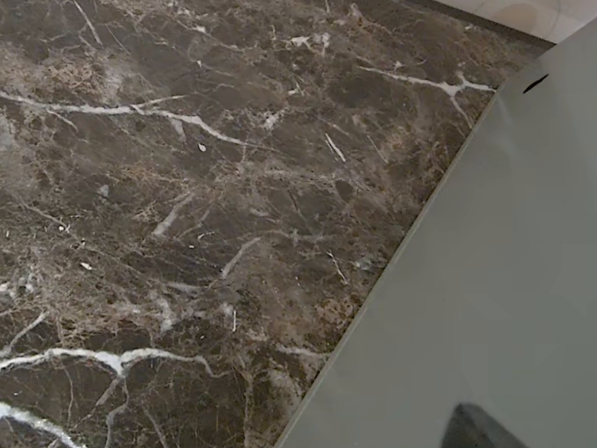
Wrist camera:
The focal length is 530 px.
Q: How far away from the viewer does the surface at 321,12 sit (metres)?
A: 0.50 metres
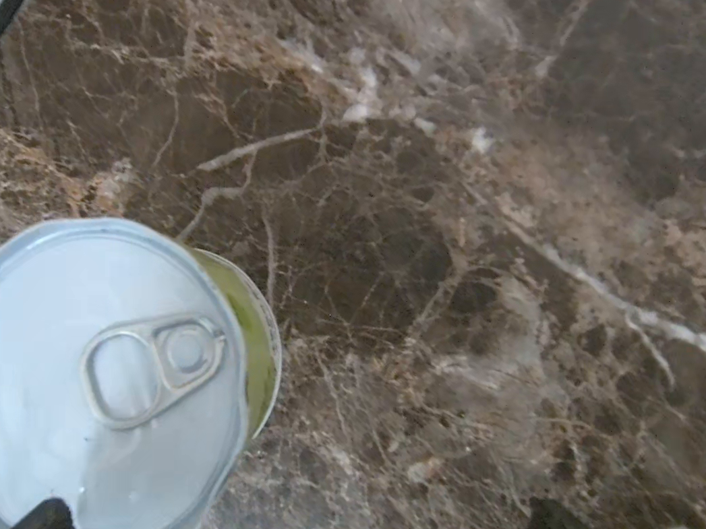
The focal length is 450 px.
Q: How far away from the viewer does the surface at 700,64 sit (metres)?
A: 0.17 metres
